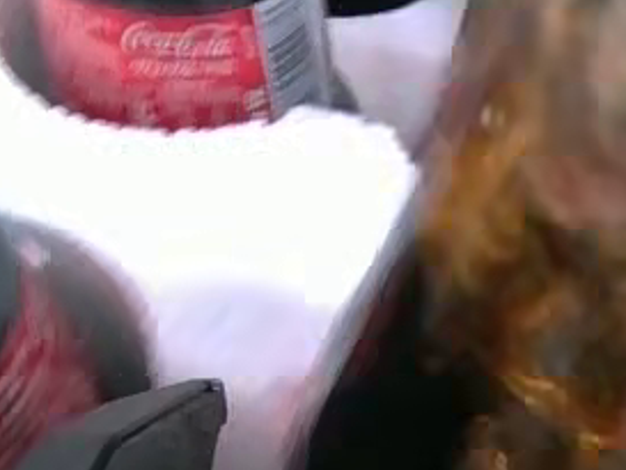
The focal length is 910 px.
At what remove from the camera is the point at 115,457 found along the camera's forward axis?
77 mm

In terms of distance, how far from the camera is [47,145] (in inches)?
6.77

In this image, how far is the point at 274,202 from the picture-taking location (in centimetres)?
16.4

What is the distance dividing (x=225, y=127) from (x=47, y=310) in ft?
0.191

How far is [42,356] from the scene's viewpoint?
0.125 m

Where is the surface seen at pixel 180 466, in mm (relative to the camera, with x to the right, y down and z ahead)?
(-13, 23, 90)

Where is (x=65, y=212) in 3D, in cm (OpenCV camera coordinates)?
(-4.1, -0.3, 16.3)

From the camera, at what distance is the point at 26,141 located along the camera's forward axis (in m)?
0.173

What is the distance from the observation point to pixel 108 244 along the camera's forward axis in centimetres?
15.8

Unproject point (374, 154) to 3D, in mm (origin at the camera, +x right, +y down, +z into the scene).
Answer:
(12, -15, 170)

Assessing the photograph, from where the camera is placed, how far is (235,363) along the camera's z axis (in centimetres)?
14.2

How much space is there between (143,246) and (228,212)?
0.61 inches

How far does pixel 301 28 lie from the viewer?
6.88 inches

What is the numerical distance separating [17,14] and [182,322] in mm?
70

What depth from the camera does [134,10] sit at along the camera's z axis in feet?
0.530
